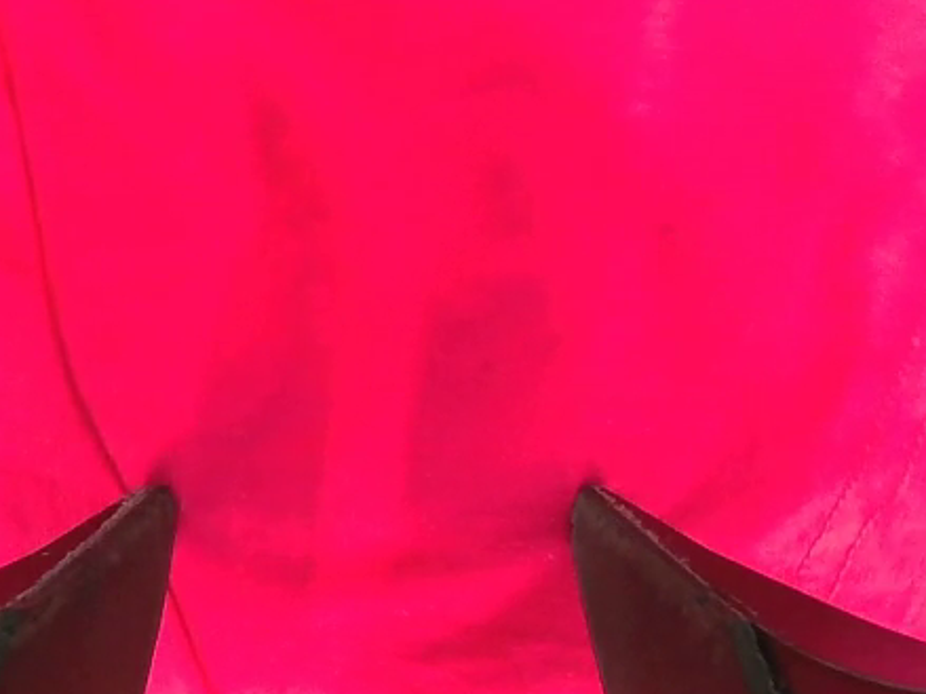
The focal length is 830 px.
Given the gripper's current pointing direction, how far ahead of the fingertips is the pink cloth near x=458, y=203, in cm? Round it. -> Approx. 3cm
If the jaws kept going straight ahead, would they pass within 3cm of the pink cloth? -> No
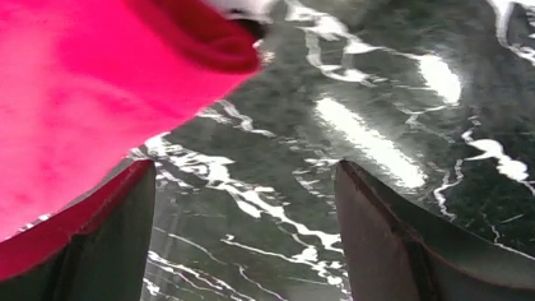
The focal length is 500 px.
Given the gripper's current pointing direction, how far ahead of the fingertips is the pink cloth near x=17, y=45, in cm? Round it. -> Approx. 3cm
